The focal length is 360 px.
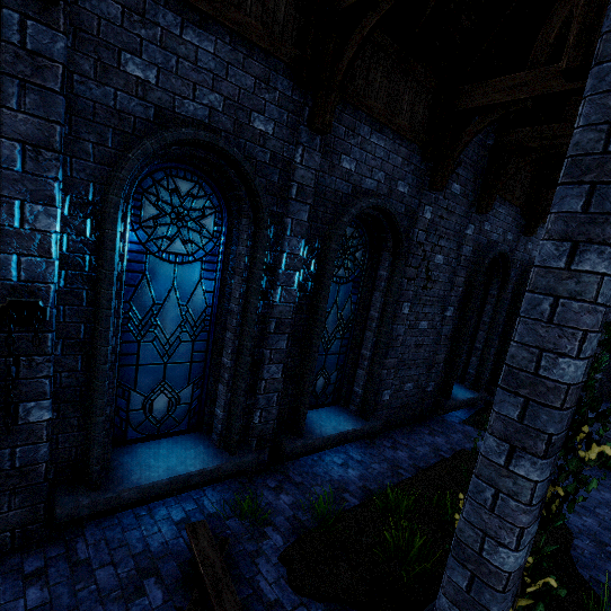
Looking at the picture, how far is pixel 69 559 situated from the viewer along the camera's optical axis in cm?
387

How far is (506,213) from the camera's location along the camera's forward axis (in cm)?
939

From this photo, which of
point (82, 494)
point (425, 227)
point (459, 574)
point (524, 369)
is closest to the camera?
point (524, 369)

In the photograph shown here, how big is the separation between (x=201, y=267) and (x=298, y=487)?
3.73 meters

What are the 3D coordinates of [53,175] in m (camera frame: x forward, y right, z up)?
(3.51, -2.30, 1.18)

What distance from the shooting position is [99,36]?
3.58 m

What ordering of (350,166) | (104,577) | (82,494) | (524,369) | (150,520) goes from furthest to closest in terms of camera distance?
(350,166) → (150,520) → (82,494) → (104,577) → (524,369)

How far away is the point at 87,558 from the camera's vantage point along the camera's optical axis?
3907mm

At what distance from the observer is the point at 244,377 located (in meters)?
5.02

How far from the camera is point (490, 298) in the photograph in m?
10.0

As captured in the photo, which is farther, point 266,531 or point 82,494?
point 266,531

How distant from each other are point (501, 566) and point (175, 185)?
512cm

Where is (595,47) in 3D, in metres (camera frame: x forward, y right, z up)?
(2.59, 2.07, 1.83)

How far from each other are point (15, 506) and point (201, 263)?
3.37 metres

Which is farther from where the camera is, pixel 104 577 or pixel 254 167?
pixel 254 167

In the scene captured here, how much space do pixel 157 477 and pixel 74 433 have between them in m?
1.09

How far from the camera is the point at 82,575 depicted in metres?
3.70

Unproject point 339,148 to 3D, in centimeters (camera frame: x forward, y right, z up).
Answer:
(556, 53, 235)

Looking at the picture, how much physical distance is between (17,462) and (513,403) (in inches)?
189

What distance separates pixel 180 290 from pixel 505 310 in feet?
31.5

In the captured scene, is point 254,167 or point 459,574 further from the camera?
point 254,167

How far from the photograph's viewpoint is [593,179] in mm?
2438

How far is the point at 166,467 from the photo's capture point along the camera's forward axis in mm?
4687
